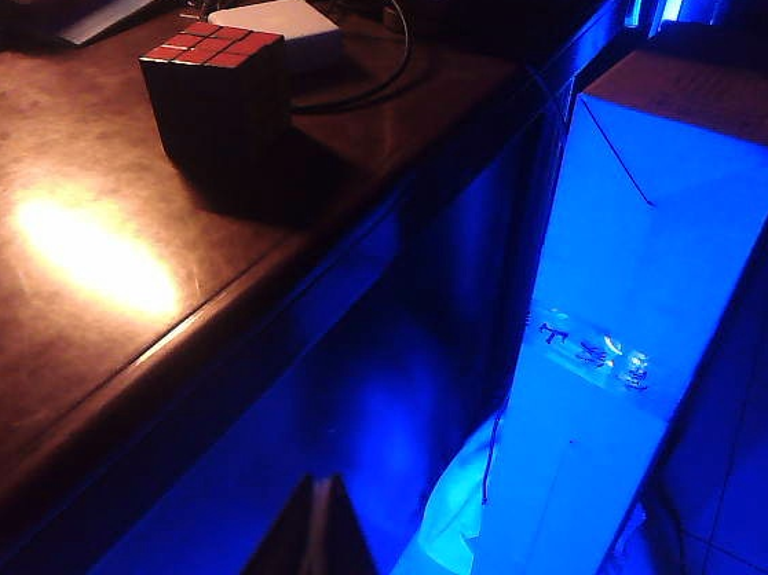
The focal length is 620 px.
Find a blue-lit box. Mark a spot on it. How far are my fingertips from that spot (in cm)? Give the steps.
Where the fingertips would meet: pixel (321, 486), depth ≈ 9.6 cm
Blue-lit box: pixel (676, 165), depth ≈ 34.8 cm
Forward = object depth − fingertip depth = 34.8 − 9.6 = 25.2 cm
Right of the fingertips ≈ 17.3 cm
Down from the fingertips ≈ -8.0 cm
Distance = √(forward² + right² + down²) = √(25.2² + 17.3² + (-8.0)²) = 31.6 cm
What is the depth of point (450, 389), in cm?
88.4
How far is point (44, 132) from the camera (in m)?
0.391
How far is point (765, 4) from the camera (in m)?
0.636
